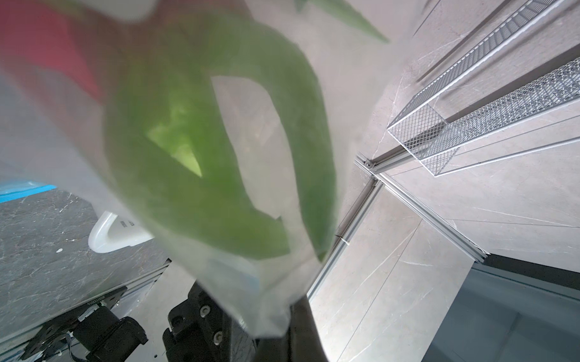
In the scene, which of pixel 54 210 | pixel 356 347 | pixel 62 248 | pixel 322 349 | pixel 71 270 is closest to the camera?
pixel 322 349

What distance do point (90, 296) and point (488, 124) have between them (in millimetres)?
828

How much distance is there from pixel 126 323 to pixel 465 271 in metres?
1.11

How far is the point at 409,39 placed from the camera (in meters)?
0.37

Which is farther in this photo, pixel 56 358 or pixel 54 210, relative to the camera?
pixel 56 358

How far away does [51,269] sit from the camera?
12.35 inches

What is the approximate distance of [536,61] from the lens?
292 millimetres

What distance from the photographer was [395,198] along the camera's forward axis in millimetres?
871

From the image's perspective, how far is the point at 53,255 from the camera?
300 mm

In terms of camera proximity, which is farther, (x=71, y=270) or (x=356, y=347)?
(x=356, y=347)

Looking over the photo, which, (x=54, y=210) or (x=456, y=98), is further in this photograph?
(x=456, y=98)

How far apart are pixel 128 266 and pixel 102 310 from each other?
0.295 feet

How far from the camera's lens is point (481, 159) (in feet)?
1.58

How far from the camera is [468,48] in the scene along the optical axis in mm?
331

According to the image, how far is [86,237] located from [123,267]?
21.4cm

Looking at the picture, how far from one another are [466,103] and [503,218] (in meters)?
0.39

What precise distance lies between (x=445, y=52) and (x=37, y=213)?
23.97 inches

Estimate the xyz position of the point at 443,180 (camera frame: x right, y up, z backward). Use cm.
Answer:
(45.6, 0.2, -63.6)

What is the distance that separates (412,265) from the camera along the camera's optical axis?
0.84m

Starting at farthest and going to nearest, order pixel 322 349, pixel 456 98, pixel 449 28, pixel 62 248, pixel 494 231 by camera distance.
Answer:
pixel 494 231 → pixel 456 98 → pixel 449 28 → pixel 62 248 → pixel 322 349

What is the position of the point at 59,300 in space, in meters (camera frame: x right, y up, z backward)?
(-0.403, -0.196, -0.377)

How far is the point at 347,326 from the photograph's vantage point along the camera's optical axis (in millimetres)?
804

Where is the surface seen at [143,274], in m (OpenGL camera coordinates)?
(-0.436, -0.259, -0.640)
